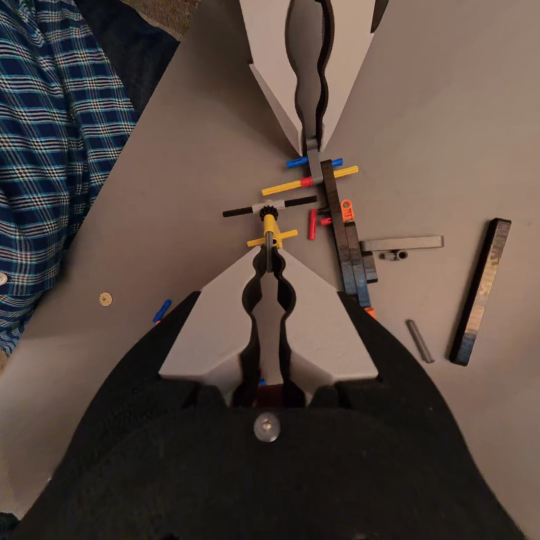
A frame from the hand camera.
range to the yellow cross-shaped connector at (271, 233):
0.149 m
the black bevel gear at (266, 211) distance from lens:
0.161 m
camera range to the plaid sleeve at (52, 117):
0.182 m
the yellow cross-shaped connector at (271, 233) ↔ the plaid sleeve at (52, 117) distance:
0.205 m
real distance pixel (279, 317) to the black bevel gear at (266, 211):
0.085 m
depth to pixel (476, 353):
0.160 m
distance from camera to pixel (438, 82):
0.162 m
